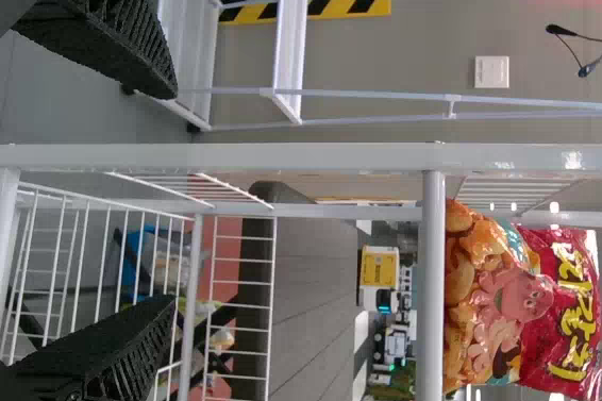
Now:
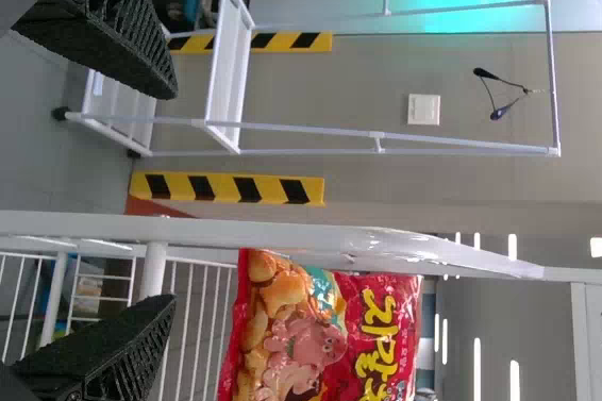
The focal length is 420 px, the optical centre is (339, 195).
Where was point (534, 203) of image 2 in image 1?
out of view
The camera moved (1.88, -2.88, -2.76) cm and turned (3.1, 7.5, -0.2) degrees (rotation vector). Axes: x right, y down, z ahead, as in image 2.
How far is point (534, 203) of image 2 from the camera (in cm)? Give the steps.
Same point in image 1: out of view, so can't triangulate
Depth ≈ 147.4 cm
